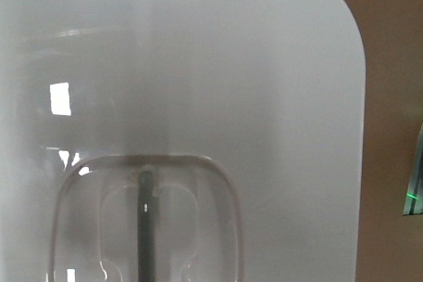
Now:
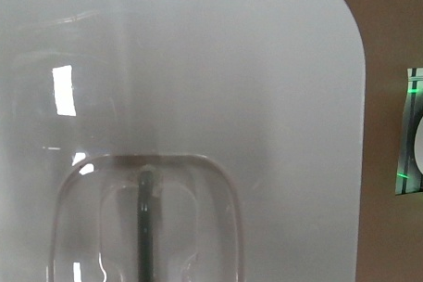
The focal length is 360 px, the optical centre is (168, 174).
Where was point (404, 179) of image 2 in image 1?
[413, 200]
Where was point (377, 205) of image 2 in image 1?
[384, 223]
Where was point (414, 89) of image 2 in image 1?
out of view
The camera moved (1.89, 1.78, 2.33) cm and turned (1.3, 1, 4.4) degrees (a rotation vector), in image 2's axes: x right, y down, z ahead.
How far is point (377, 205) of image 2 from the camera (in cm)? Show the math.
Same point in image 1: (384, 223)
Lens distortion: small
With the camera's turn undone = (384, 223) rotated by (-1.3, -1, -4.4) degrees = (380, 214)
Parallax in y = 214 - 205 = 9 px, too small to triangulate
Estimated depth ~ 56.1 cm
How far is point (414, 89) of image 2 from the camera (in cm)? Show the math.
Same point in image 1: out of view, so can't triangulate
Estimated depth ~ 53.7 cm
